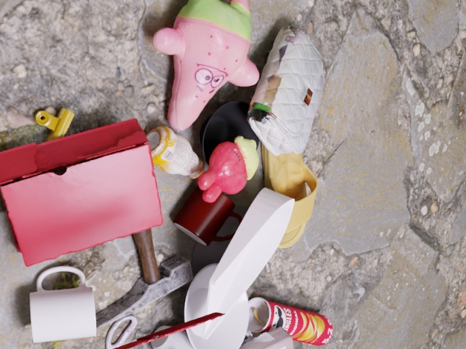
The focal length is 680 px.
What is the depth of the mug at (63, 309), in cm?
101.2
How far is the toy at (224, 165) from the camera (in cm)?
109.4
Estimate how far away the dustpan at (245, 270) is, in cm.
115.7
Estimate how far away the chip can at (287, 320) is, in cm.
138.8
